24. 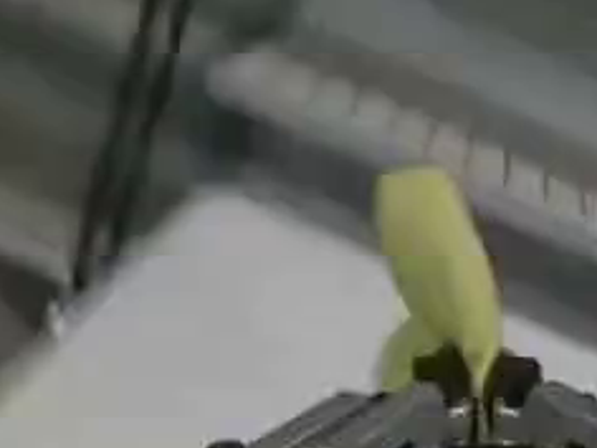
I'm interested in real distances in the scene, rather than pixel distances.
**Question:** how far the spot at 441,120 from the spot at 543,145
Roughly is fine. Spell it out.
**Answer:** Seven inches.

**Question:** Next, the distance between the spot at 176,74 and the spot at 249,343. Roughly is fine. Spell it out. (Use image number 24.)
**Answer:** Twenty-four inches.

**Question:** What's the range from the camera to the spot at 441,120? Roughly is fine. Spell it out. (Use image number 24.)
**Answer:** Forty-eight inches.

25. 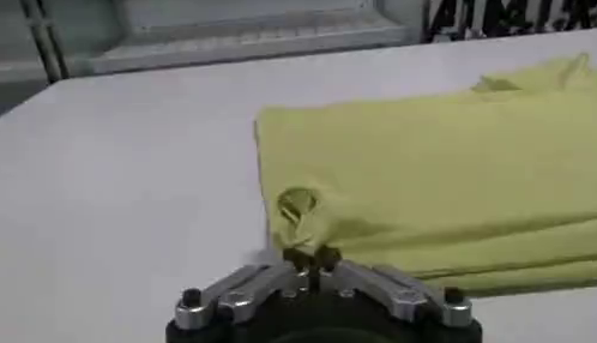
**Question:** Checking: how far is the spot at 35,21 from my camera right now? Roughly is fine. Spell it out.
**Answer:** Thirty-seven inches.

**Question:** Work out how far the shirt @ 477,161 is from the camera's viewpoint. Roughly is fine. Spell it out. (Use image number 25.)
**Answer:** Twelve inches.

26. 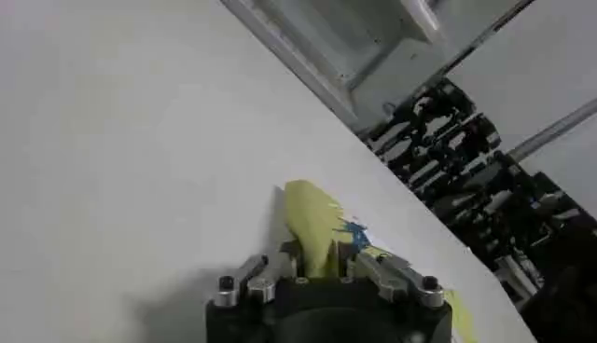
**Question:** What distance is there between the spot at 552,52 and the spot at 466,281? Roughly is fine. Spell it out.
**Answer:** Sixty-one inches.

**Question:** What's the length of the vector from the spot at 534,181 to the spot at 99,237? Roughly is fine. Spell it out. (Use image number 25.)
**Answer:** Twelve inches.

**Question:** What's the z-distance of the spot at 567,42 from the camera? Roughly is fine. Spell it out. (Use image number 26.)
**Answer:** Fifty-seven inches.

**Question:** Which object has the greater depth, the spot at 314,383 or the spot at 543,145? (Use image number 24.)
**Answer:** The spot at 543,145.

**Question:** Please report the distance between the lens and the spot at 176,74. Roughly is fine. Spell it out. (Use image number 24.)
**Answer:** Forty-one inches.

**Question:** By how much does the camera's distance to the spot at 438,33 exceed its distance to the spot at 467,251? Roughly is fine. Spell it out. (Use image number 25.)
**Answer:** Forty-five inches.

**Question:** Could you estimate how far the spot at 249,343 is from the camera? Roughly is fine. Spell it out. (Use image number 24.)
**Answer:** Twenty inches.

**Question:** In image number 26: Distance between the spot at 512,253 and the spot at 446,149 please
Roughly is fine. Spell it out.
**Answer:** Twenty-six inches.

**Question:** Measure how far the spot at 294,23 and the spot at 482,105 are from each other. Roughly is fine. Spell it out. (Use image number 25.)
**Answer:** Thirty-nine inches.

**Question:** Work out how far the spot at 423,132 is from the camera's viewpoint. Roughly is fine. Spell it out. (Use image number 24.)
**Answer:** Forty-six inches.

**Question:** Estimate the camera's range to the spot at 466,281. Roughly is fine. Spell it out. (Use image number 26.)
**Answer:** Twenty-one inches.

